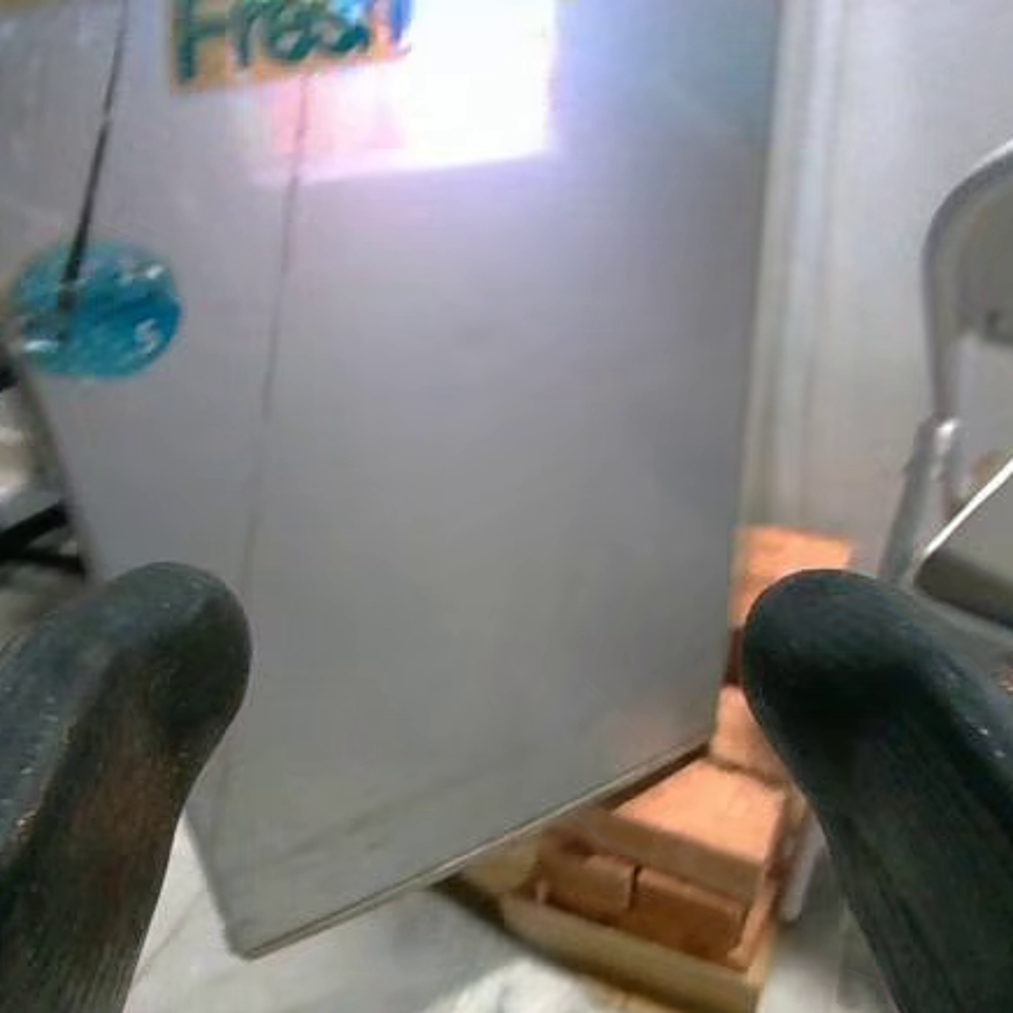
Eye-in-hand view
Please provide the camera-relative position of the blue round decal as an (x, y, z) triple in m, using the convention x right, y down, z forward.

(-0.153, -0.106, 0.432)

